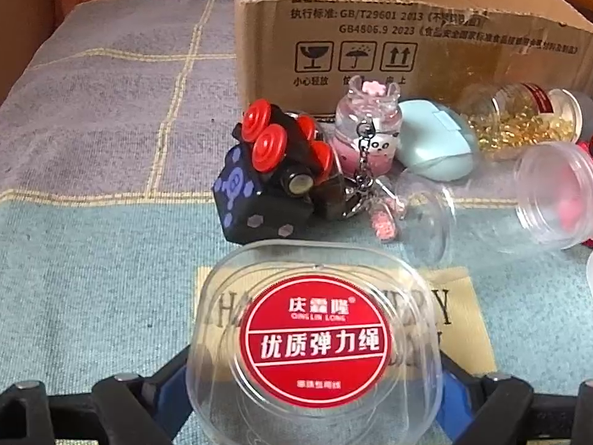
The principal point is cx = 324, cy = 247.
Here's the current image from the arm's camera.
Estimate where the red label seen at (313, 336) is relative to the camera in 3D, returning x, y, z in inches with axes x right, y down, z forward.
(0.0, 1.0, 4.8)

